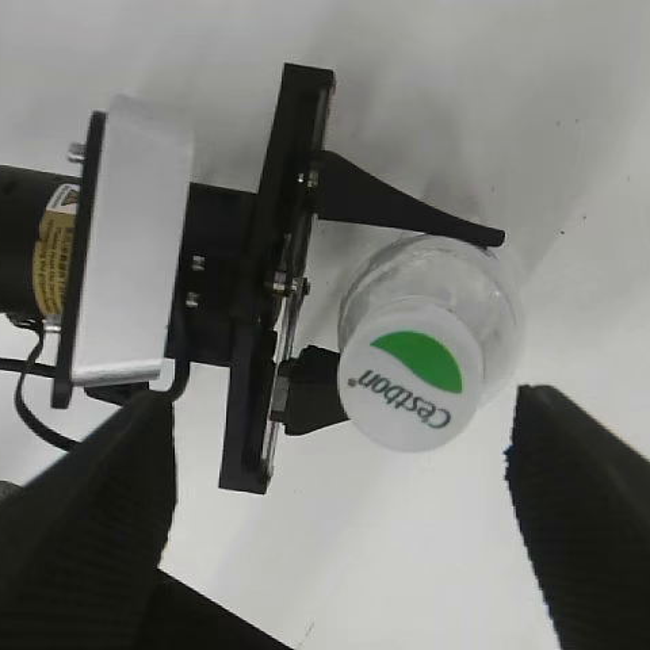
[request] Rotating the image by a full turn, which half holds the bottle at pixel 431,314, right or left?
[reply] Right
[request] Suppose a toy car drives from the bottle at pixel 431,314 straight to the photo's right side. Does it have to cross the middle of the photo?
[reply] No
